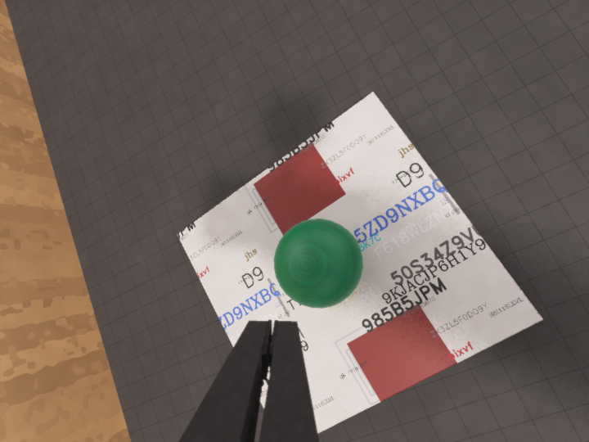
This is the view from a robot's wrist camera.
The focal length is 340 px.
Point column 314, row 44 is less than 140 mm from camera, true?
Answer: Nope
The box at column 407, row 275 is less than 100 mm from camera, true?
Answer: Nope
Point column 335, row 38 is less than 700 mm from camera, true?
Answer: Yep
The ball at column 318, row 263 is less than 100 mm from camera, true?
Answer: Nope
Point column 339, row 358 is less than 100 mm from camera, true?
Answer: Nope
